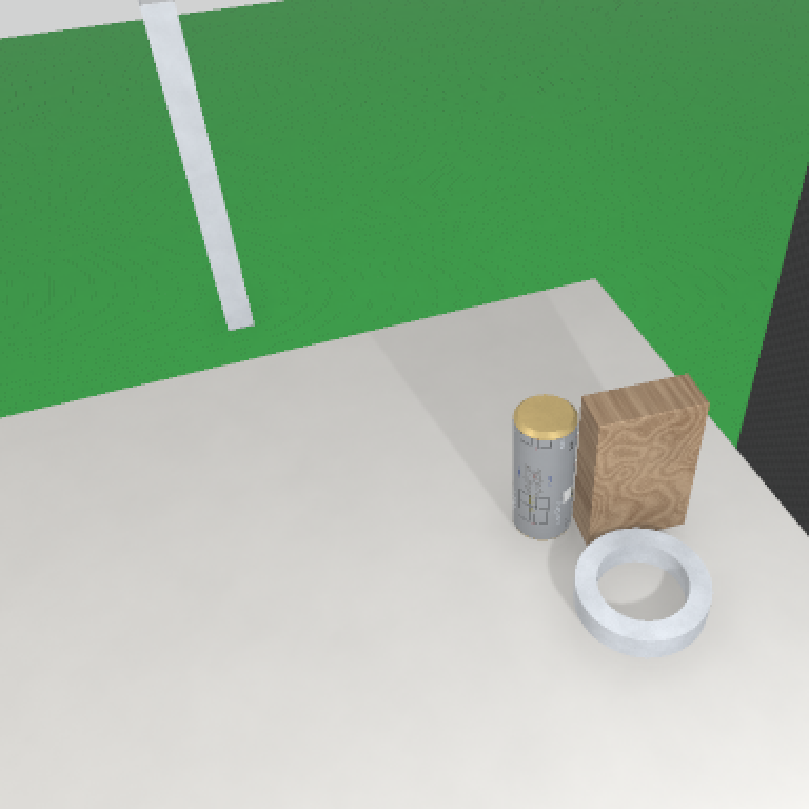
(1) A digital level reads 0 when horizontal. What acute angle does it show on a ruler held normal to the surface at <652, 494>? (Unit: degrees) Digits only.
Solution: 0
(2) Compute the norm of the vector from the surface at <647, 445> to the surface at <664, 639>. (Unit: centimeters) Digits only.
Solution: 15
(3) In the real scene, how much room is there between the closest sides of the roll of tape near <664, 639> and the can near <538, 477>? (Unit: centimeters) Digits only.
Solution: 3
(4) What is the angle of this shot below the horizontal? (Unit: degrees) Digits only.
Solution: 42
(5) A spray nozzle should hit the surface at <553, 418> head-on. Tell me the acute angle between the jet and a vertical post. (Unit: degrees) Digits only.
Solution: 0
